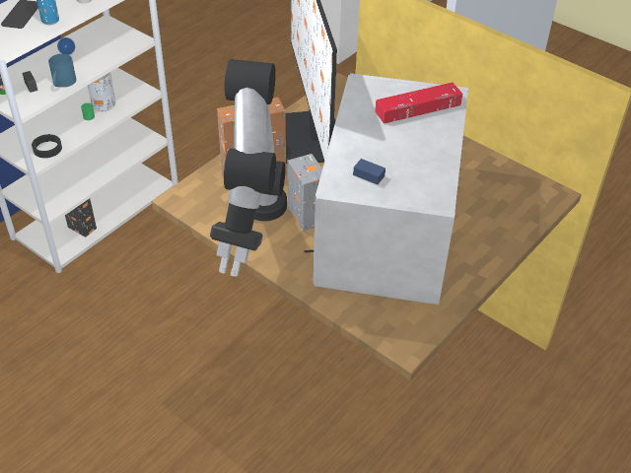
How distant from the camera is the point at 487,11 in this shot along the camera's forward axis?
3334 mm

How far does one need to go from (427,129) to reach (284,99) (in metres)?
1.878

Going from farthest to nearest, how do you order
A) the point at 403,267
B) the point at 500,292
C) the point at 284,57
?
the point at 284,57 > the point at 500,292 > the point at 403,267

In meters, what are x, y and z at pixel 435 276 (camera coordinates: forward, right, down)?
(1.993, 0.268, 0.089)

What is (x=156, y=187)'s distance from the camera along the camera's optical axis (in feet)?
11.248

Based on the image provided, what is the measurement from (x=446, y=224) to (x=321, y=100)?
0.486 meters

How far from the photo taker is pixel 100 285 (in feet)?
10.146

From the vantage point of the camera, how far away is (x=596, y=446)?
2677 millimetres

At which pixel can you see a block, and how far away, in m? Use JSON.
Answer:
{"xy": [369, 171], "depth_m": 1.919}

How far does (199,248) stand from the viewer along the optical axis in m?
3.225

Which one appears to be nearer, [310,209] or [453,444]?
[310,209]

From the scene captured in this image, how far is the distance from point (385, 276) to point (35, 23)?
138.4 cm

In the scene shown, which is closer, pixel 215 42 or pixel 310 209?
pixel 310 209

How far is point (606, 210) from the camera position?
340.8cm

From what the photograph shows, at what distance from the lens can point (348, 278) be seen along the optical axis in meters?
2.050

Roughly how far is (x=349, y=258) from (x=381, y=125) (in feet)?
1.063

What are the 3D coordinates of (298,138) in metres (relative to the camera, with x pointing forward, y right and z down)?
(2.458, -0.048, -0.271)

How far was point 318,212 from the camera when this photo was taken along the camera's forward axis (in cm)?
191.9
